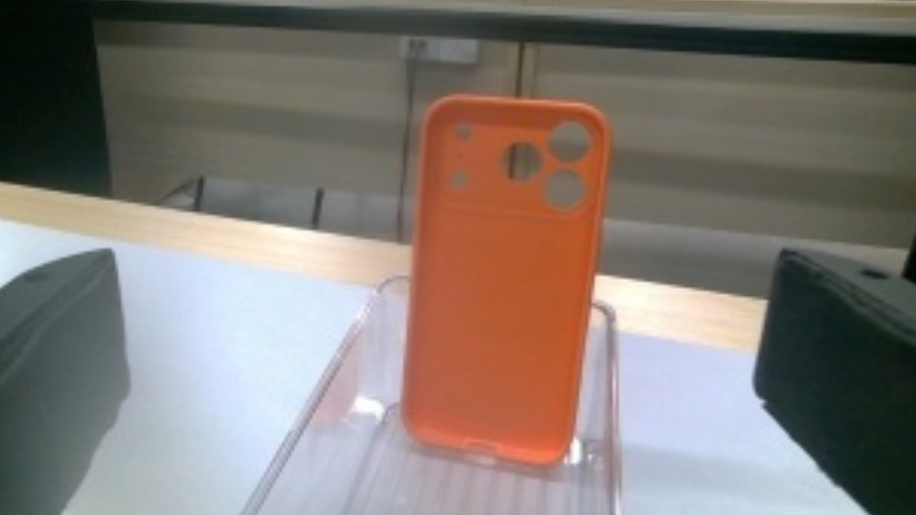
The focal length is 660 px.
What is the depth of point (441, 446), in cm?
29.3
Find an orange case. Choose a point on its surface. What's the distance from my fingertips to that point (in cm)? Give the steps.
Where the fingertips would meet: at (433, 264), depth ≈ 11.2 cm
Orange case: at (508, 189), depth ≈ 27.2 cm
Forward = object depth − fingertip depth = 27.2 − 11.2 = 16.0 cm
Right of the fingertips ≈ 4.3 cm
Down from the fingertips ≈ -2.2 cm
Straight-line distance = √(forward² + right² + down²) = √(16.0² + 4.3² + (-2.2)²) = 16.7 cm
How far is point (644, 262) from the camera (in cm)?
183.9
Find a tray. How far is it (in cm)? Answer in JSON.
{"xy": [380, 510], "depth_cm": 26.5}
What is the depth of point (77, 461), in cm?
7.4
